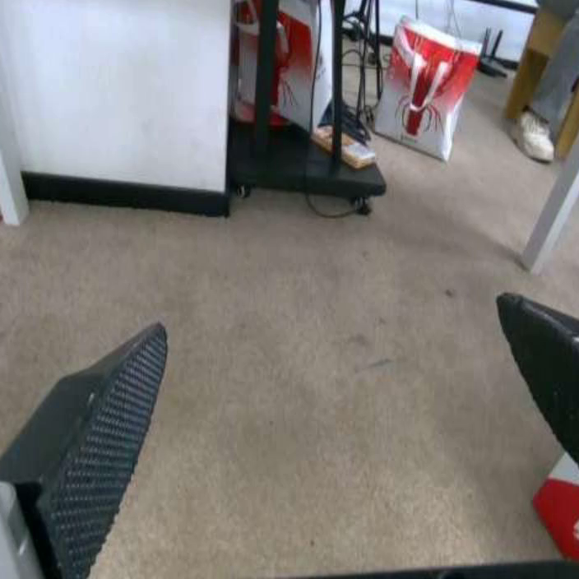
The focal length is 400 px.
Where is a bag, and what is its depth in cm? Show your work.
Location: (434, 63)
Edge pixels: (386, 77), (461, 100)
Size in the image = √((461 - 386)² + (100 - 77)²) = 78 px
Real size ≈ 26.4 cm
Distance from the camera = focal length · real size / size in the image = 400 · 26.4 / 78 = 135.4 cm
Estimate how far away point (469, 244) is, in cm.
107.5
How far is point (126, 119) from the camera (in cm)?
83.6
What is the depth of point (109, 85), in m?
0.800
